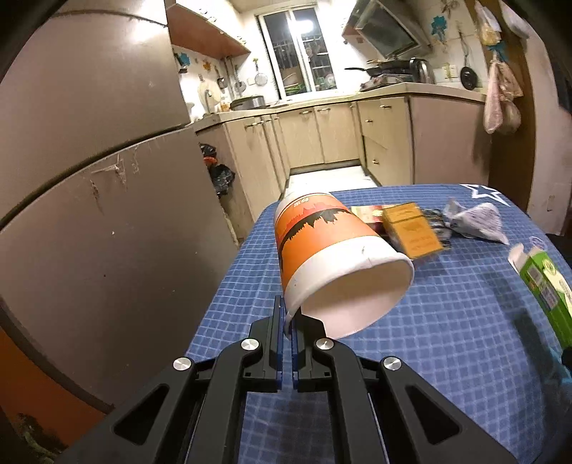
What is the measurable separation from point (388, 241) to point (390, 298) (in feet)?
0.644

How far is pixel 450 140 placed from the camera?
70.8 centimetres

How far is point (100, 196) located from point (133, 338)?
0.797 ft

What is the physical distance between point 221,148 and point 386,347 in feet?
3.195

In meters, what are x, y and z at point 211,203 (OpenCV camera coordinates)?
(-0.206, -0.106, 0.578)

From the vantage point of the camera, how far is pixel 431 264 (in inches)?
9.17

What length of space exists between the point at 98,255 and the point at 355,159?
2.454 meters

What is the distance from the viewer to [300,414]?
139 mm

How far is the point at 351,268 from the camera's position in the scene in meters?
0.085

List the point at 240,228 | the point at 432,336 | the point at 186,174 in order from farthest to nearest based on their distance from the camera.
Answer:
the point at 240,228 → the point at 186,174 → the point at 432,336

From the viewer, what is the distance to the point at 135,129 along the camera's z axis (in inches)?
11.92

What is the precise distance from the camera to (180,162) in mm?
444

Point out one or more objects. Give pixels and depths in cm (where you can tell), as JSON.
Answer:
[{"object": "brown fridge", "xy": [89, 160]}, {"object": "beige kitchen cabinets", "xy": [322, 131], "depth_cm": 211.3}]

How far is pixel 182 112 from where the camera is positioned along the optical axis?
0.439m

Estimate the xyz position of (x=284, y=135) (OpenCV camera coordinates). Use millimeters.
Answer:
(-16, -1174, 2212)

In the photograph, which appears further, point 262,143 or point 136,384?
point 262,143

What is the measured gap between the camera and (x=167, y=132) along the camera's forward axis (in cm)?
40.8

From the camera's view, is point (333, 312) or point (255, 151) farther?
point (255, 151)
